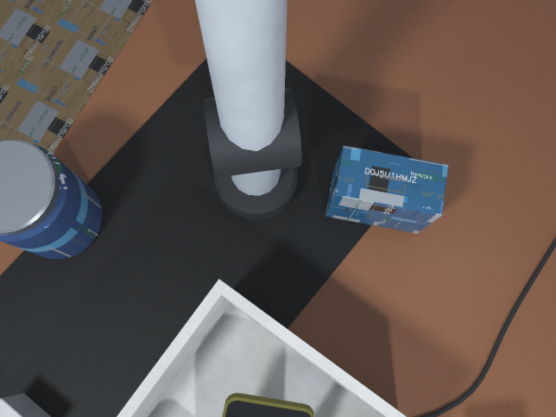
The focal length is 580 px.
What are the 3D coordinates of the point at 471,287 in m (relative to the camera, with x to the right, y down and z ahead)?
(0.193, 0.078, 0.581)

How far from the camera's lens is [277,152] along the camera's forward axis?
438mm

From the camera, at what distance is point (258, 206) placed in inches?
21.95

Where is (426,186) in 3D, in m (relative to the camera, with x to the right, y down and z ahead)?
(0.130, -0.019, 0.510)

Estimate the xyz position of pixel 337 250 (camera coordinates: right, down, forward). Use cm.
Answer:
(5.9, 4.2, 58.5)

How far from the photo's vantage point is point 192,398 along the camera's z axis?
0.548m

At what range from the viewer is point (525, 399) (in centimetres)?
55.8

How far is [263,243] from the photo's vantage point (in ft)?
1.920

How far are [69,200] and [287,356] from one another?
9.71 inches

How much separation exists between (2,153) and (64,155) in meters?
0.139

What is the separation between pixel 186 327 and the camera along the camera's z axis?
448mm

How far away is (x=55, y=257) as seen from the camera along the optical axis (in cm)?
56.2

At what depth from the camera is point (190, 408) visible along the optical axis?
1.792ft

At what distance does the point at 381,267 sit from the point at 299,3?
12.02 inches

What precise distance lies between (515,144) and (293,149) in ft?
0.977

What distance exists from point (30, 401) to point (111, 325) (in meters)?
0.098

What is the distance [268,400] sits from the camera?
1.518 ft
